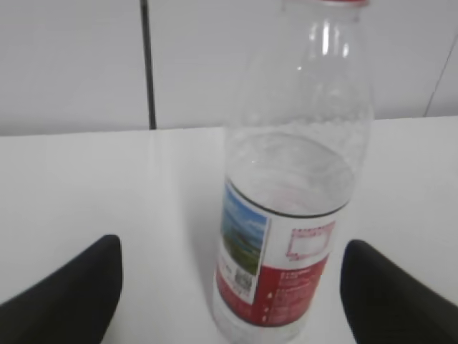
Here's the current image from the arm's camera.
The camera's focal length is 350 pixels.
Can you tell me the distance from the gripper's fingers to the bottle (centimetres)? Round it. Say it as you would aloud.
=> Thirty-nine centimetres
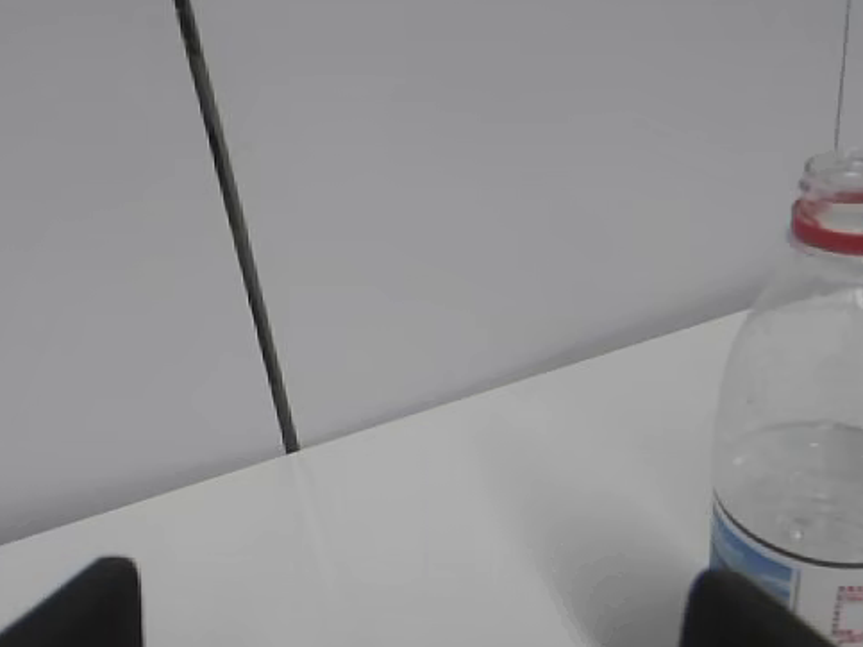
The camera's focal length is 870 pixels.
Can you tell me the distance from the gripper's fingers to the bottle (centimetres)? Round it. Say it as you would aloud.
=> Seventeen centimetres
